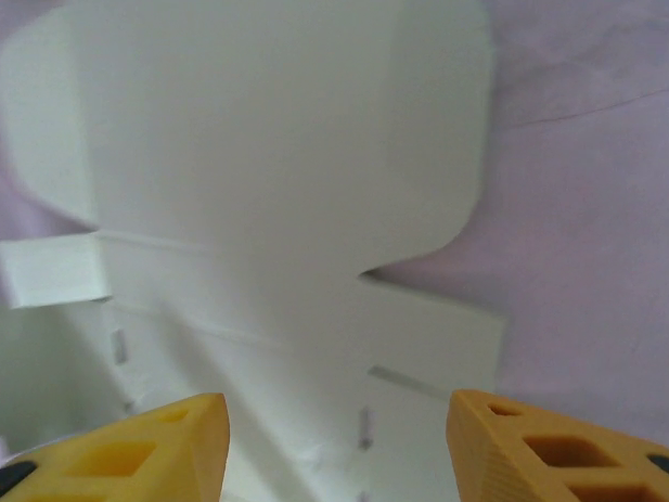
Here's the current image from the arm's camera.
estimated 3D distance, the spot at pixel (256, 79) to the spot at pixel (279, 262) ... 2.7 inches
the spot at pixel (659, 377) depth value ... 4.9 inches
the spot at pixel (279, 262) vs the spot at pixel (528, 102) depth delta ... 2.1 inches
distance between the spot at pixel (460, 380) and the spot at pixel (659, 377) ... 2.3 inches
